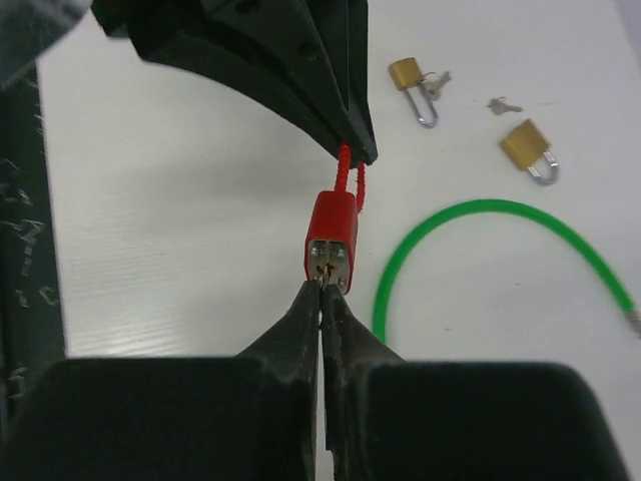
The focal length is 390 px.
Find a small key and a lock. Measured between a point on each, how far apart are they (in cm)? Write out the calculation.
Small key: pixel (497, 105), depth ≈ 42.8 cm
Lock: pixel (526, 145), depth ≈ 40.9 cm
Gap across the image ≈ 5.4 cm
Depth gap = 42.8 - 40.9 = 1.9 cm
Total distance = √(gap across the image² + depth gap²) = √(5.4² + 1.9²) = 5.7 cm
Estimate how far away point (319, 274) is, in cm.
15.3
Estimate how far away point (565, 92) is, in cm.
46.7
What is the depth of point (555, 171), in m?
0.423
